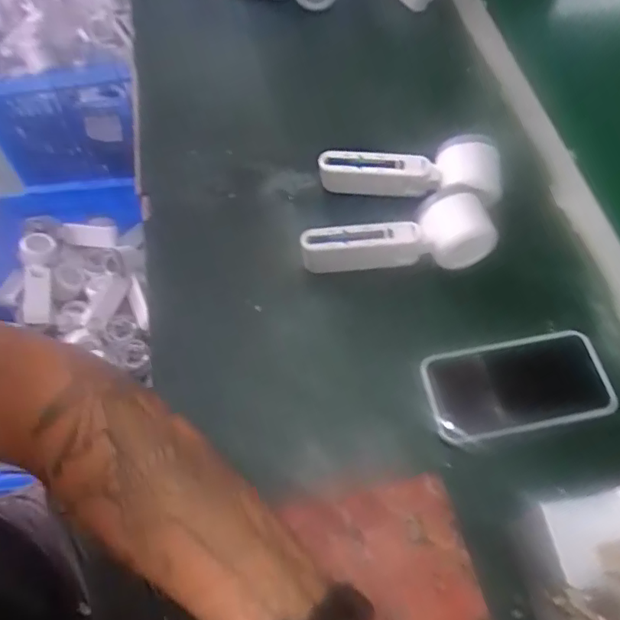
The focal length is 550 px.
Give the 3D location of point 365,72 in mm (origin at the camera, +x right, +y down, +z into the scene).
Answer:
(87, -370, 844)

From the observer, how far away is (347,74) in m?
0.825

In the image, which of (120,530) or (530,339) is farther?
(530,339)

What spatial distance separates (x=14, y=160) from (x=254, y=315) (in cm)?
94.8

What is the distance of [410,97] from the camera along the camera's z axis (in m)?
0.935

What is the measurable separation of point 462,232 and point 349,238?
9.4 centimetres

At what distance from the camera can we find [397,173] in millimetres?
490

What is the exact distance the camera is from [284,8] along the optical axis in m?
0.650

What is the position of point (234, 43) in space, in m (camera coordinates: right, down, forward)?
(-0.095, -0.339, 0.702)

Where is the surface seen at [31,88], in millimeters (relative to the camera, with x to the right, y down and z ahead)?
(-482, -387, 985)

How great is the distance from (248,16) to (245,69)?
0.098 meters

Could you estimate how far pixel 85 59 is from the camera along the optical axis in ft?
3.162

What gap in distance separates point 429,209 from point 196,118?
0.516 m

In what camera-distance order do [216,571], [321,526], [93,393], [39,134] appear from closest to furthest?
[216,571], [93,393], [321,526], [39,134]

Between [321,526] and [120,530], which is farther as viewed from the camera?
[321,526]

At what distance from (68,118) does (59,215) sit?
0.207m

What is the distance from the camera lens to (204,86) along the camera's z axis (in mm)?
792

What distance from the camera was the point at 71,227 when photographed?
95.6 cm

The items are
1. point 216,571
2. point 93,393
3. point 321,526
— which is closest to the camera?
point 216,571

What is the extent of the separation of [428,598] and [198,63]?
69.4 cm

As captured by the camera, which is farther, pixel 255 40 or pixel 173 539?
pixel 255 40

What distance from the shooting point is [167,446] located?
0.294 metres

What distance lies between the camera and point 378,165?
496mm
